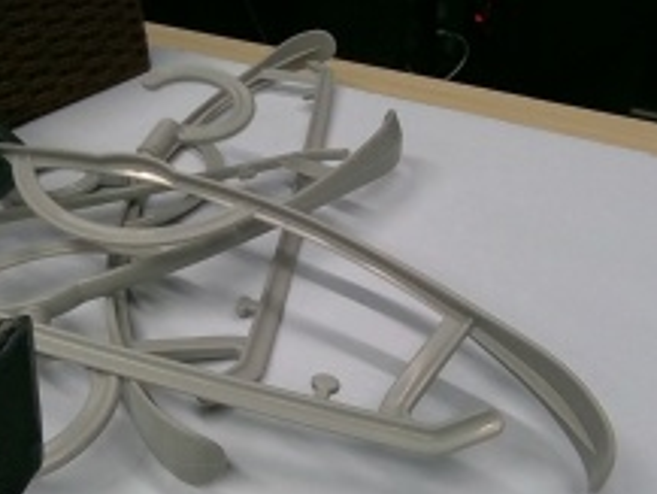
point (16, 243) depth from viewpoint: 14 inches
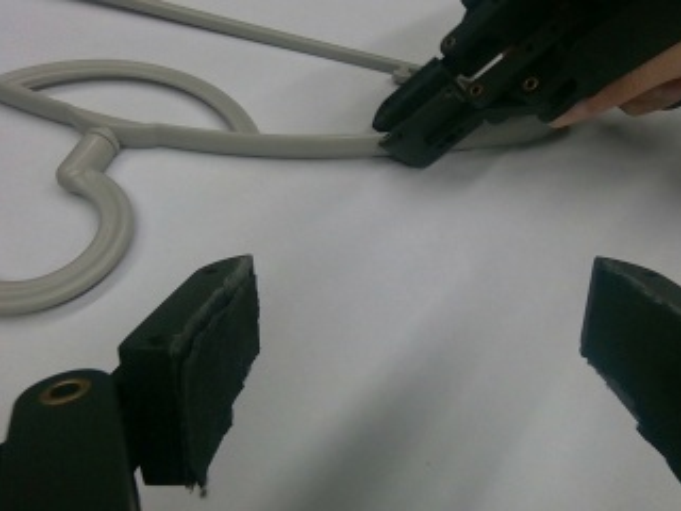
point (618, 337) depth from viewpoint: 3 inches
